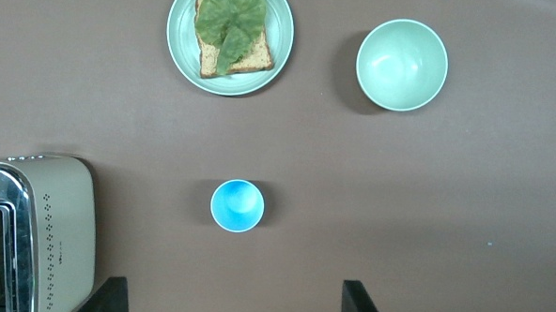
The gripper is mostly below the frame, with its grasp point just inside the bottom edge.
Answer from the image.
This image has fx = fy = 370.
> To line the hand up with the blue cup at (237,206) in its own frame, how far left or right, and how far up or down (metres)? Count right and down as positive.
-0.025, 0.047
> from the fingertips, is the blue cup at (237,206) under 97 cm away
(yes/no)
yes
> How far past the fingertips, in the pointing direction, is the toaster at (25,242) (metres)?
0.265
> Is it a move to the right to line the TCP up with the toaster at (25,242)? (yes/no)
no
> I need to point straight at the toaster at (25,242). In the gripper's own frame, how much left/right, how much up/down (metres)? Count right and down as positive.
-0.270, 0.057
